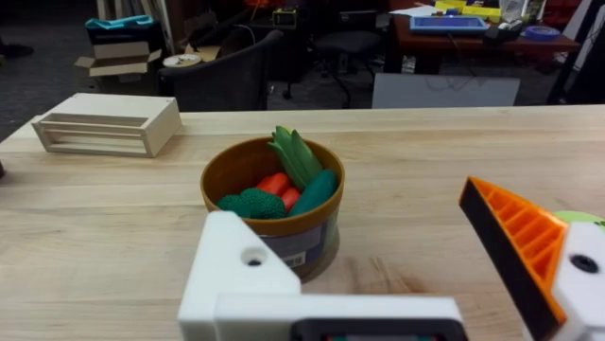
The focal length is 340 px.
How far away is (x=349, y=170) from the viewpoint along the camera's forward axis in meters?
0.502

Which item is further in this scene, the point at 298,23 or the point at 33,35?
the point at 33,35

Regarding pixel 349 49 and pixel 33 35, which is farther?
pixel 33 35

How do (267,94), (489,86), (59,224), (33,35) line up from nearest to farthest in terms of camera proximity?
(59,224), (267,94), (489,86), (33,35)

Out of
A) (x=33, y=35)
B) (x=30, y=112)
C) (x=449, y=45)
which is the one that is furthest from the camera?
(x=33, y=35)

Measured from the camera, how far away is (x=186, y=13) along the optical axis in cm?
303.5

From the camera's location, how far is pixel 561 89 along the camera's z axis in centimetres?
230.3

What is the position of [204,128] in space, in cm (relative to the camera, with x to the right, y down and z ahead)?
(-16.7, -8.0, 60.6)

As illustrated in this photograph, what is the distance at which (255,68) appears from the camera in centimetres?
112.9

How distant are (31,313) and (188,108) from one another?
0.722m

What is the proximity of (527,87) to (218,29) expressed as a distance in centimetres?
257.7

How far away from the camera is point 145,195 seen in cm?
46.2

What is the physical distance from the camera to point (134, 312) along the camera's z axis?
1.066 ft

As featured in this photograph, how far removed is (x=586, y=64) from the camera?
85.74 inches

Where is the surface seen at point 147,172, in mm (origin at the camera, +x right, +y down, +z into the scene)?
(-222, -2, 503)

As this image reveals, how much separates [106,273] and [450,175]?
0.447m

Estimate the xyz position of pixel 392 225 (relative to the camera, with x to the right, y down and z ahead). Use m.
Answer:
(0.111, 0.062, 0.410)

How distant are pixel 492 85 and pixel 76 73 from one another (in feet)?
11.436

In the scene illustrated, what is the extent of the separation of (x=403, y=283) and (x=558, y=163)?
1.137ft

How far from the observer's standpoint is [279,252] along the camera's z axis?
302 millimetres

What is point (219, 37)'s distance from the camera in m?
2.974

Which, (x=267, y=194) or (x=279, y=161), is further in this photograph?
(x=279, y=161)

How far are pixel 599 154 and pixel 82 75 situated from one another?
375.7cm
